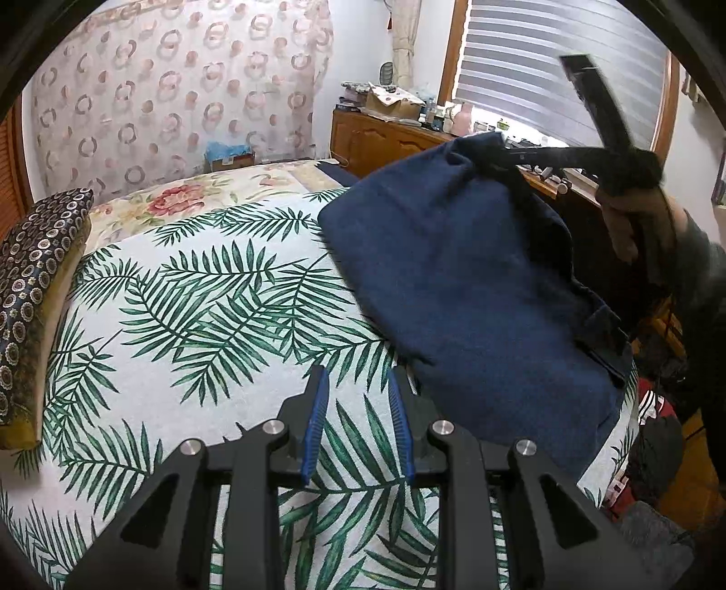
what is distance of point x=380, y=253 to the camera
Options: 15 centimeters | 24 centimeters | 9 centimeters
24 centimeters
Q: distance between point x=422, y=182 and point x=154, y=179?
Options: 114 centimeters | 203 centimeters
203 centimeters
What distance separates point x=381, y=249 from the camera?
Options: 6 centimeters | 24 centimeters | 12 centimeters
24 centimeters
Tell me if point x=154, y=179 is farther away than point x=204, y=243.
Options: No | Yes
Yes
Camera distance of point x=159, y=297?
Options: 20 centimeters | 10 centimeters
20 centimeters
